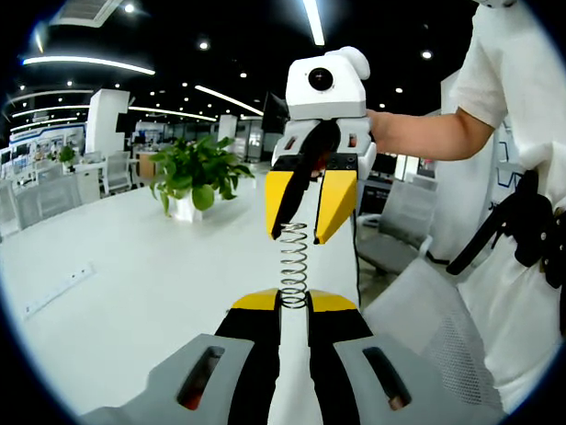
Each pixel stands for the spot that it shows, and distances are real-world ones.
How long would a straight line from the spot at (x=185, y=255) to the spot at (x=425, y=215) be? Answer in a sentence.
The direct distance between the spot at (x=185, y=255) and the spot at (x=425, y=215) works out to 171.9 cm.
Of the spot at (x=370, y=192) and the spot at (x=185, y=255), which has the smaller depth? Answer in a sentence.
Of the spot at (x=370, y=192) and the spot at (x=185, y=255), the camera is closer to the spot at (x=185, y=255).
Of the spot at (x=232, y=281) and the spot at (x=236, y=127), which one is farther from the camera? Answer in a sentence.
Ranking the spot at (x=236, y=127) and the spot at (x=232, y=281) by depth, the farther comes out as the spot at (x=236, y=127).
Can you see whether the spot at (x=425, y=215) or the spot at (x=292, y=316) is farther from the camera? Answer in a sentence.
Of the spot at (x=425, y=215) and the spot at (x=292, y=316), the camera is farther from the spot at (x=425, y=215).
From where this photo was taken, how far away is the spot at (x=402, y=292)? Answer in a sentence.
The depth of the spot at (x=402, y=292) is 25.7 cm.
